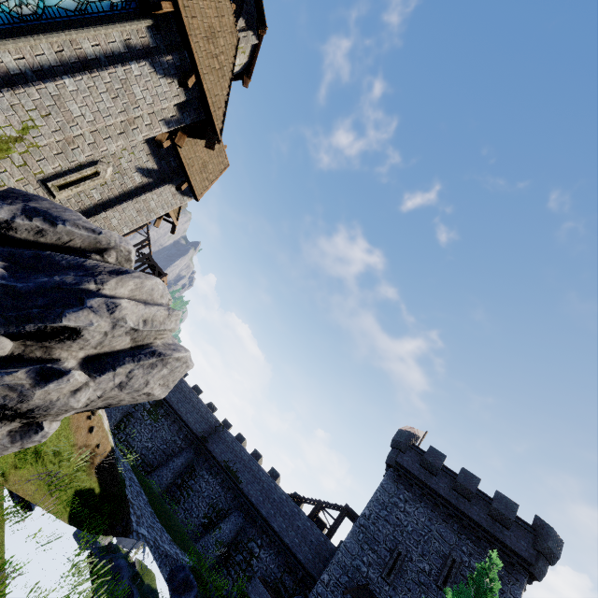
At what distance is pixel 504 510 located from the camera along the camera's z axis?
68.6 feet

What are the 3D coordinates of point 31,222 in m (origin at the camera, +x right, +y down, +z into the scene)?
(-5.77, -1.64, 6.44)

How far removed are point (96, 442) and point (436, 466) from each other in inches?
922

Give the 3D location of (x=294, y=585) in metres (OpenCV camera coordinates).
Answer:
(-0.33, 22.16, 23.14)

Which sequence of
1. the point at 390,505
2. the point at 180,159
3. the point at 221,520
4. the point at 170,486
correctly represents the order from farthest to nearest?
1. the point at 170,486
2. the point at 221,520
3. the point at 390,505
4. the point at 180,159

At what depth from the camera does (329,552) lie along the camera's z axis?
78.3 feet

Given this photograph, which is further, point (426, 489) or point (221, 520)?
point (221, 520)

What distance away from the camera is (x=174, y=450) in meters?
31.2

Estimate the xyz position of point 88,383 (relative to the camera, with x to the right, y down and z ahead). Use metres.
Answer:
(-4.74, 1.90, 6.72)

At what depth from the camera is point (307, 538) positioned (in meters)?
24.7

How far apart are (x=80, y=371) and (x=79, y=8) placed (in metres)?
7.70

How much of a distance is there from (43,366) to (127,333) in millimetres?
1591

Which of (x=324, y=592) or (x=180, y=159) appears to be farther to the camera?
(x=324, y=592)

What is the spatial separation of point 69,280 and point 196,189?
7.10 meters

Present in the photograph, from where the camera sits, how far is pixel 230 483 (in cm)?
2873

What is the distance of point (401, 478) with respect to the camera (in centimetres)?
2412

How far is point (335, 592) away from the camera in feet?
65.4

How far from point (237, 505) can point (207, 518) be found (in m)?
2.83

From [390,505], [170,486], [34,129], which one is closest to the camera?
[34,129]

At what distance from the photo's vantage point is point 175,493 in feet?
95.7

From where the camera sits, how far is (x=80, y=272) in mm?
6719

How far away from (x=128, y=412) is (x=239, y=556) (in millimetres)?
16833

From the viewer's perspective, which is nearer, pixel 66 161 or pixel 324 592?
pixel 66 161
